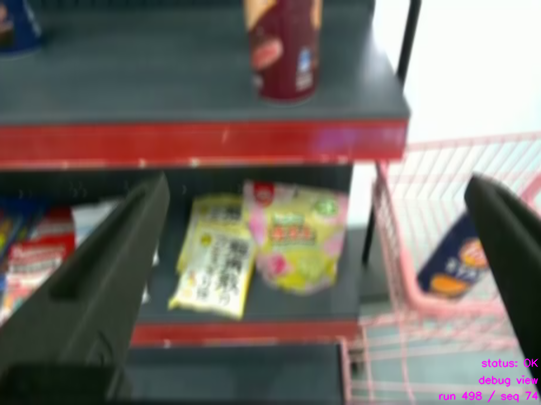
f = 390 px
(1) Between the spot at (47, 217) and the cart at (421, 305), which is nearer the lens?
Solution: Should be the cart at (421, 305).
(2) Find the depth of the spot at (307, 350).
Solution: Roughly 1.021 meters from the viewpoint.
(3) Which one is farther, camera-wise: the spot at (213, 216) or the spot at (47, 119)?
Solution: The spot at (213, 216), by depth.
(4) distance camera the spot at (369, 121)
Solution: That's 0.360 meters.
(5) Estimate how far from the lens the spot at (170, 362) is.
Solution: Estimated at 1.030 meters.
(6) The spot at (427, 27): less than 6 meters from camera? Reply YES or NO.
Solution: YES
